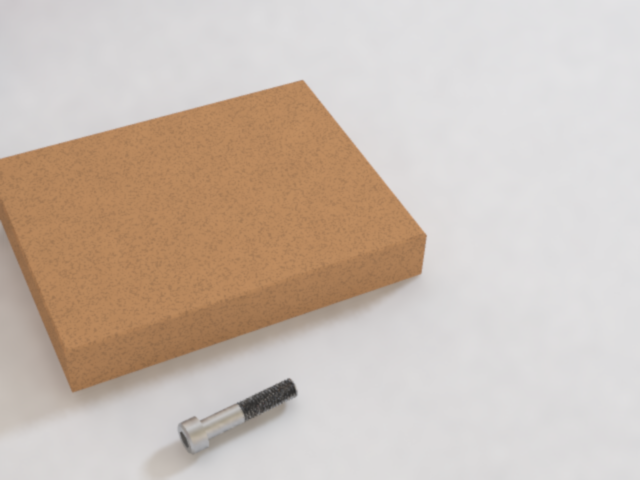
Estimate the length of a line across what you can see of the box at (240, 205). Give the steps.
Real size ≈ 15.3 cm
Endpoints: (25, 279), (368, 162)
Size in the image = √((368 − 25)² + (279 − 162)²) = 362 px
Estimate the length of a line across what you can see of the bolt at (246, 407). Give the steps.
Real size ≈ 4.7 cm
Endpoints: (181, 441), (294, 384)
Size in the image = √((294 − 181)² + (441 − 384)²) = 127 px
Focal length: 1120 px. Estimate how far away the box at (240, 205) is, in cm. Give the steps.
Distance = focal length × real size ÷ size in the image = 1120 × 15.3 ÷ 362 = 47.3 cm
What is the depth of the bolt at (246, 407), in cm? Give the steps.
Distance = focal length × real size ÷ size in the image = 1120 × 4.7 ÷ 127 = 41.4 cm
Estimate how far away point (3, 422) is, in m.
0.41
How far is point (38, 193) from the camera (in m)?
0.47
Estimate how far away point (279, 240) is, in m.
0.45
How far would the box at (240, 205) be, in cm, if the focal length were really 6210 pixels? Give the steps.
Distance = focal length × real size ÷ size in the image = 6210 × 15.3 ÷ 362 = 262.5 cm
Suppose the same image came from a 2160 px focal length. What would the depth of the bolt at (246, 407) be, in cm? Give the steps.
Distance = focal length × real size ÷ size in the image = 2160 × 4.7 ÷ 127 = 79.9 cm
